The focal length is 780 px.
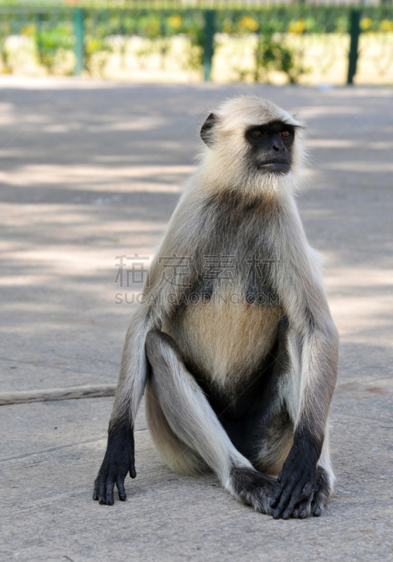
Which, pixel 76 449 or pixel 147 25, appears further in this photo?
pixel 147 25

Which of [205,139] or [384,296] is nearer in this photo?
[205,139]

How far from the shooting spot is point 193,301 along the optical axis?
2.96m

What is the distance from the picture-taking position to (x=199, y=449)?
2.82m

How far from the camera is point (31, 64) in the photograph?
61.7ft

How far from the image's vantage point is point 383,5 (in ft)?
61.9

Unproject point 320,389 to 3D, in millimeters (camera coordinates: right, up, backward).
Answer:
(431, -376, -2711)

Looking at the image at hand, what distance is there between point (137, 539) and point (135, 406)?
57 centimetres

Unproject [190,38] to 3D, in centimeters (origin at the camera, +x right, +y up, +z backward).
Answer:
(-13, 549, -1777)

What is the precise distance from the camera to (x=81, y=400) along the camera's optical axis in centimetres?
366

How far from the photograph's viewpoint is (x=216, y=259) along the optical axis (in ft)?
9.70

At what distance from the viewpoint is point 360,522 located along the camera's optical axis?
251 cm

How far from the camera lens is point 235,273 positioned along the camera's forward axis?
2.91m

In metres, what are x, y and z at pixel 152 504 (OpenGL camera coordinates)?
(-0.15, -0.75, -2.65)

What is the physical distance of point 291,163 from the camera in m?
3.06

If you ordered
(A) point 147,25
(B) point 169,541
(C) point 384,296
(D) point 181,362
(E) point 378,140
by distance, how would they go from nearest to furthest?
(B) point 169,541, (D) point 181,362, (C) point 384,296, (E) point 378,140, (A) point 147,25

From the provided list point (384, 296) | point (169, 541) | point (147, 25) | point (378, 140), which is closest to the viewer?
point (169, 541)

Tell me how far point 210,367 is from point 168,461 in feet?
1.27

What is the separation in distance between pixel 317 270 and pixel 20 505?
4.52 feet

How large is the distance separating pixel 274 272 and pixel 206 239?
0.29m

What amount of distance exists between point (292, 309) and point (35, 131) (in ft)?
31.2

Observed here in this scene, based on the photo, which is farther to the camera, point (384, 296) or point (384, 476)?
point (384, 296)

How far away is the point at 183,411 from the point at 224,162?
3.25ft
